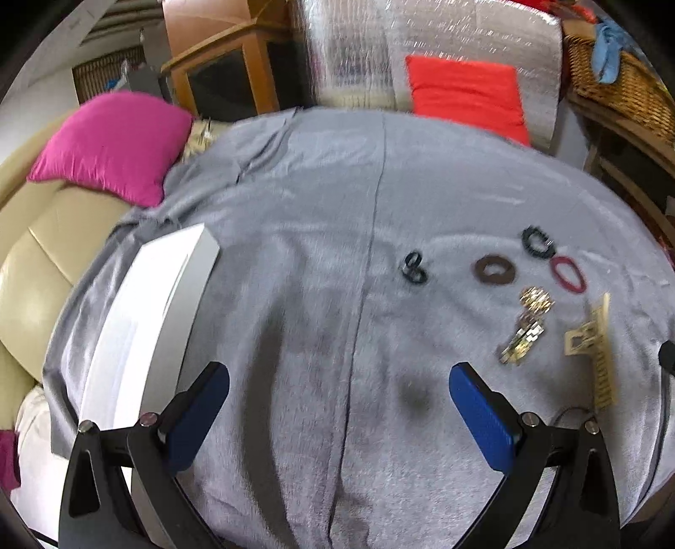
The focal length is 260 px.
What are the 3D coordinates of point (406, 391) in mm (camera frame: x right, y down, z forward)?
(52, 76, 178)

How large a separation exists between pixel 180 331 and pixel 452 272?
0.936 ft

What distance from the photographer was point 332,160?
50.2cm

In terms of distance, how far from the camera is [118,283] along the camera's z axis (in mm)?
332

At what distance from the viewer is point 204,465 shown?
158 mm

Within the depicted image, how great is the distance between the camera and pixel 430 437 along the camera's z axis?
153mm

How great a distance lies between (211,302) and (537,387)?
0.33 metres

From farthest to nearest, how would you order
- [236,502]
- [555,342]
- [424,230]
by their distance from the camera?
[424,230] > [555,342] > [236,502]

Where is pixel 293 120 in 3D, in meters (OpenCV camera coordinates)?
(-0.107, -0.418, 0.535)

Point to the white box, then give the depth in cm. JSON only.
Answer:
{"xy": [139, 322], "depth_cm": 26.2}

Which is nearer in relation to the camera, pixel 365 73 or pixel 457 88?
pixel 457 88

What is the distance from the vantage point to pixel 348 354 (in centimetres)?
20.4

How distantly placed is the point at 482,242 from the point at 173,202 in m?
0.54

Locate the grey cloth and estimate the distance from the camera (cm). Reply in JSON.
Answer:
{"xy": [296, 235], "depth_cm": 32.1}

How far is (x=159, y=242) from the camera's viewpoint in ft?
0.97

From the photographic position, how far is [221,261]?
0.31 meters

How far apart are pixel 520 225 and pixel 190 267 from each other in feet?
1.37

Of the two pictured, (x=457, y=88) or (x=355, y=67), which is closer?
(x=457, y=88)

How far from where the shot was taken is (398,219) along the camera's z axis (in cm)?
32.6
